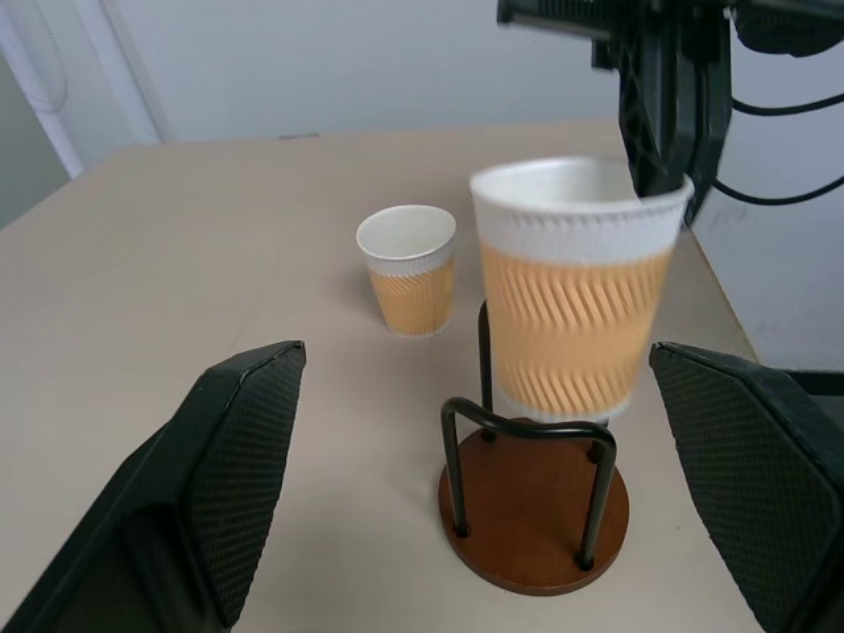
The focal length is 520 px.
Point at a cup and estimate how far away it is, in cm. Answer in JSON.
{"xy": [405, 243], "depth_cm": 38.7}
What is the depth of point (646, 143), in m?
0.169
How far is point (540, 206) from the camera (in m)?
0.161
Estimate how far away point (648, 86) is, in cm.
16.5
